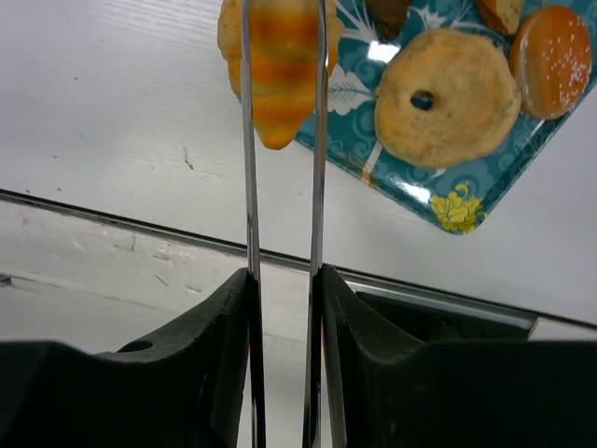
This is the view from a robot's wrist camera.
Tell me the distance between the tray at [454, 198] and the round tan bun at [457, 67]. Answer: 124 mm
How much jaw opening does the round tan bun at [457, 67] require? Answer: 107 mm
I'd like the distance from the camera to the round tan bun at [457, 67]. Answer: 281 mm
